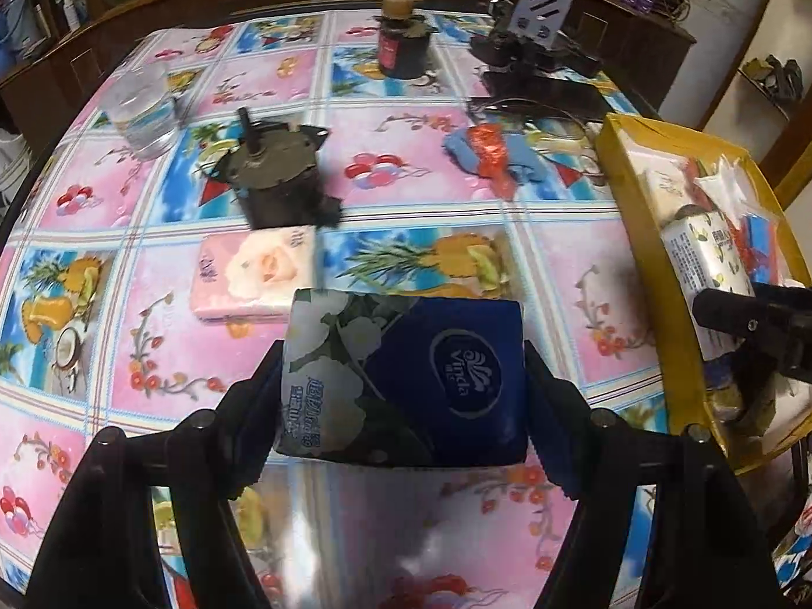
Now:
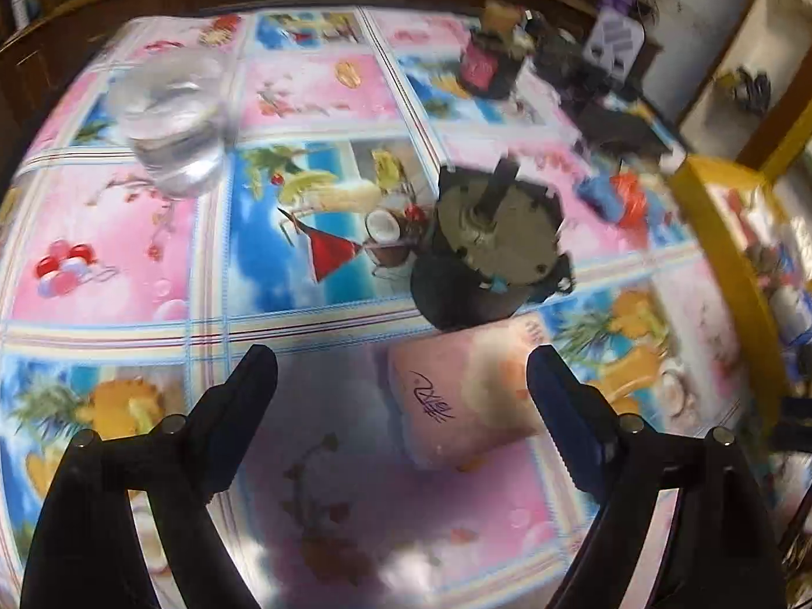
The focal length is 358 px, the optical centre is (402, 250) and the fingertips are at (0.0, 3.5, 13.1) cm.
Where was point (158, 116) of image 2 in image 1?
[128, 106]
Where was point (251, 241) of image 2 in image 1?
[174, 183]
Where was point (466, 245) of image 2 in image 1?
[239, 168]
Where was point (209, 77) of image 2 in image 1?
[160, 82]
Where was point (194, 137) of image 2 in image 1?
[151, 120]
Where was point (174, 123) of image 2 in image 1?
[136, 111]
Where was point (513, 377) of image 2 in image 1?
[265, 265]
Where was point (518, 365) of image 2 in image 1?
[271, 257]
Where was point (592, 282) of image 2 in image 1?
[419, 220]
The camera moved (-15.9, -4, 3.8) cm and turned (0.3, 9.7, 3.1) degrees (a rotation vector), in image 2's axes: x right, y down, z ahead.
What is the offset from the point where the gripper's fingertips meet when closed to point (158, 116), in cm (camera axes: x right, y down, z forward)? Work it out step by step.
Match in image 1: (128, 106)
Lens distortion: too large to triangulate
Depth ≈ 14.2 cm
Right of the camera ≈ -12.4 cm
Down from the camera ≈ -6.8 cm
From the fingertips = (right, down, depth) - fingertips = (-12.4, -6.8, 14.2) - (0.0, 3.5, 13.1) = (-12.4, -10.3, 1.1) cm
Between the fingers? no
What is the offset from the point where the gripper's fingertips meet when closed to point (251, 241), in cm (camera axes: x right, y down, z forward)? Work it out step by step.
Match in image 1: (174, 183)
Lens distortion: too large to triangulate
Depth ≈ 18.7 cm
Right of the camera ≈ -8.4 cm
Down from the camera ≈ -0.5 cm
From the fingertips = (right, down, depth) - fingertips = (-8.4, -0.5, 18.7) - (0.0, 3.5, 13.1) = (-8.4, -4.0, 5.6) cm
Between the fingers? no
